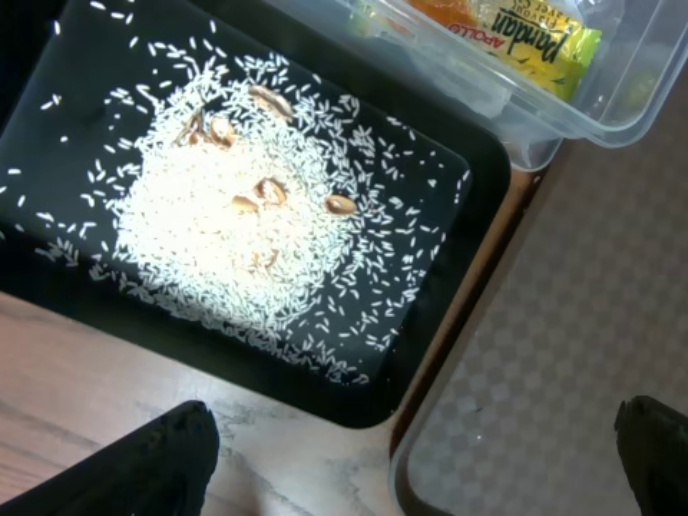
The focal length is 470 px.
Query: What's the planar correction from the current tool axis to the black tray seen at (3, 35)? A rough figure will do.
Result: left: 21 centimetres, up: 7 centimetres
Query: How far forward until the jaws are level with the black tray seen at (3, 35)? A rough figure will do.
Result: approximately 19 centimetres
